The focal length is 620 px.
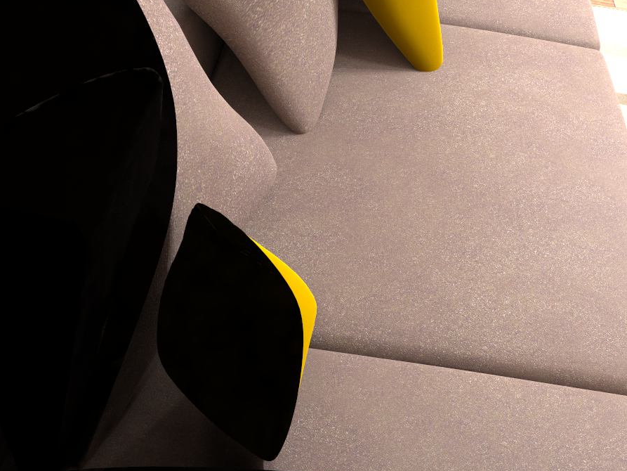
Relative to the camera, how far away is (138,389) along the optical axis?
3.13 ft

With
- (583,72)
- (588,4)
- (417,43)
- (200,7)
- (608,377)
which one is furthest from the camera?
(588,4)

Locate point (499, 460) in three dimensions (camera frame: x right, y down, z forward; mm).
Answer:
(271, 326, 904)

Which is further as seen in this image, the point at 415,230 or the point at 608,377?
the point at 415,230

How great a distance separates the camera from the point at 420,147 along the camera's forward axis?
1.28 metres

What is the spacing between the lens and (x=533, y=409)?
38.2 inches

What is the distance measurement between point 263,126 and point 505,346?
0.66m

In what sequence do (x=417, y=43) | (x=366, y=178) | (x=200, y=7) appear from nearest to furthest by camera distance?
1. (x=200, y=7)
2. (x=366, y=178)
3. (x=417, y=43)

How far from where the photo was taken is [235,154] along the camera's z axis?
1.02m

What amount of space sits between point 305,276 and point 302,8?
0.54m

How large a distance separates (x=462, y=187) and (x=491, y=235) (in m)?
0.12

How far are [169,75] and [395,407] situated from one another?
1.94ft

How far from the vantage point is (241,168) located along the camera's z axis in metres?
1.05

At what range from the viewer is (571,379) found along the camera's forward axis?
103 centimetres

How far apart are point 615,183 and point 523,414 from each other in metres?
0.59

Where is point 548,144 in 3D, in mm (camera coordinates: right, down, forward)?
(505, -195, 1327)

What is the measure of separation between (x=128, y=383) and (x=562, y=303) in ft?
2.42

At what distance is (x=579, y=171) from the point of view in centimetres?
129

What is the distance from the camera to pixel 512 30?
1648 mm

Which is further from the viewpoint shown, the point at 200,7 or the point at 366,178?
the point at 366,178

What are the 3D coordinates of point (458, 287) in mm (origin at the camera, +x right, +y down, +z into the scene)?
(257, 91, 1098)

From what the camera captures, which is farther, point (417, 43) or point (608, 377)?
point (417, 43)

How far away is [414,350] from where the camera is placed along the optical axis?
40.8 inches
